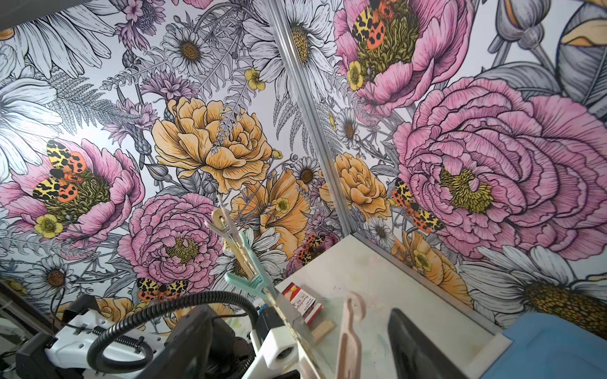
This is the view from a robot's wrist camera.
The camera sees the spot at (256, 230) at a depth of eighty centimetres.
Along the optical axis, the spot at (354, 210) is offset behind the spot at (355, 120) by twenty-seven centimetres.
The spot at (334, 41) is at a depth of fifty-two centimetres.
